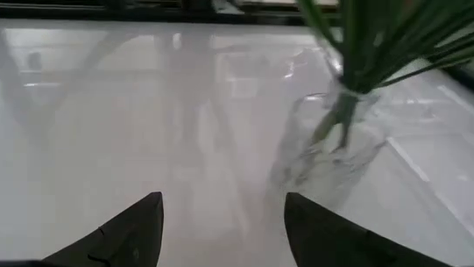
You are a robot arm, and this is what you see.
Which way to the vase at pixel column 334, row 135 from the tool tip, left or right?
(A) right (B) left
(A) right
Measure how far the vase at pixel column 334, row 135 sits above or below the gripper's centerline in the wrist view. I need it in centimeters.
up by 0.6 cm
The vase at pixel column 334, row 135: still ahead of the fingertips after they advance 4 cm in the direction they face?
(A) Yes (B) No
(A) Yes
